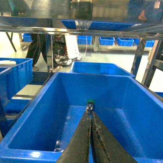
### Tell me whether the green button located at <90, 100> is closer to the camera than the bin located at <33, 113>. Yes or no?
No.

### Looking at this photo, what's the depth of the spot at pixel <62, 136> in centimeters? Just the number.
48.5

### Please tell me the depth of the spot at pixel <150, 76> as seen from the camera. (in centimeters) Just the number.
102.6

